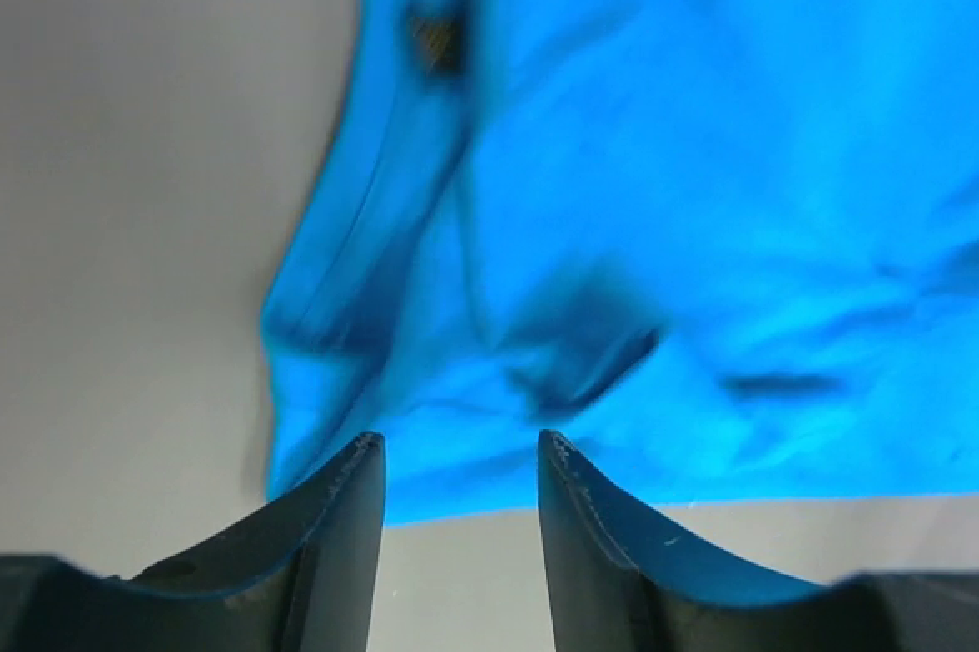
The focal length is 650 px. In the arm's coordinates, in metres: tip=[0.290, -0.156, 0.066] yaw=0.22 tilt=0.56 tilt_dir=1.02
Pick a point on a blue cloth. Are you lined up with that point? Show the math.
Blue cloth: at (673, 237)
Where the gripper would land: (421, 396)
Error right in the image: about 0.087 m
Error up in the image: about 0.028 m
Image right, in the arm's axes = (cos(yaw), sin(yaw)) = (cos(0.22), sin(0.22)) = (0.976, 0.218)
Image up, in the arm's axes = (-sin(yaw), cos(yaw)) = (-0.218, 0.976)
Move = error right * image right + error up * image up = 0.087 * (0.976, 0.218) + 0.028 * (-0.218, 0.976) = (0.079, 0.046) m
Goal = tip + move = (0.290, -0.156) + (0.079, 0.046) = (0.369, -0.110) m
Length of the move = sqrt(0.079^2 + 0.046^2) = 0.091 m
Lined up (within 0.02 m)? 0.091 >= 0.02, so no
